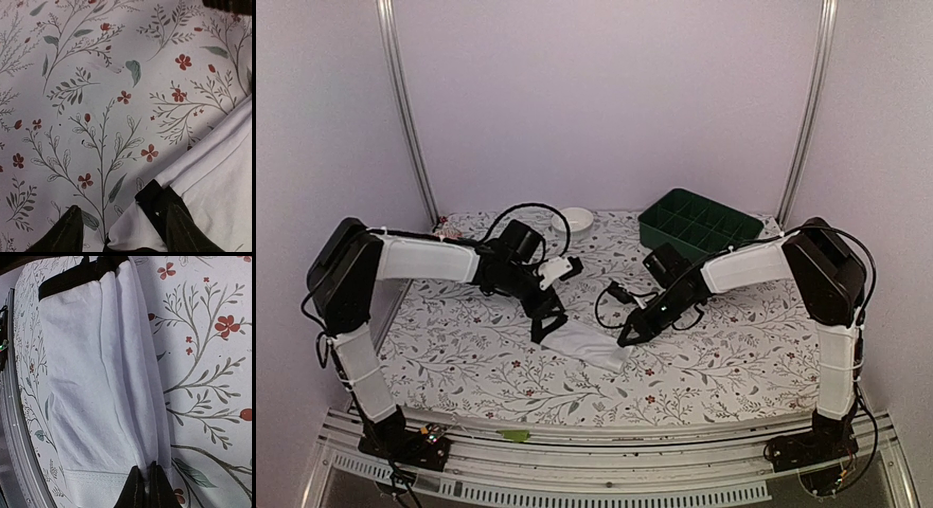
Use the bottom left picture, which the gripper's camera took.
Q: Need the left-right offset of the white fabric located at column 97, row 387 wrt the fingertips. In mm, please. Count left as positive.
A: 30
Q: Relative to the claw's center line in the wrist camera, how far up or down is the white fabric located at column 97, row 387 in mm? Use signs: + is down.
A: -39
Q: Distance and direction, both horizontal and vertical, from the gripper's aim to the waistband located at column 81, row 277 in mm? Positive means left and down.
A: [47, -108]
Q: depth from camera for the waistband located at column 81, row 277
In mm, please.
A: 111
Q: How far in front of the end effector tip, along its axis, is the white fabric located at column 97, row 387 in mm?
A: 31
